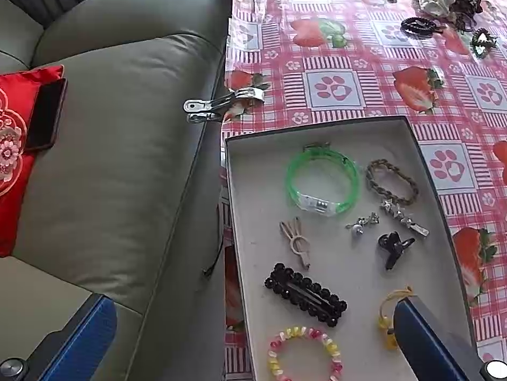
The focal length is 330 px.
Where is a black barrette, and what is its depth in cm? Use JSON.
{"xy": [305, 301], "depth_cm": 29.6}
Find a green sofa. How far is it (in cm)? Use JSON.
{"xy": [120, 114], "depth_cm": 53.0}
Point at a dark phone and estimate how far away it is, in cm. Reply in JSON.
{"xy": [48, 114], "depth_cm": 54.7}
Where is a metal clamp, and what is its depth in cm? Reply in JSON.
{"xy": [223, 103], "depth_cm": 41.7}
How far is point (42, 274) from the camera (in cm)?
45.4
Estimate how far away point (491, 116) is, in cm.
37.4
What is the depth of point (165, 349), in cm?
52.7
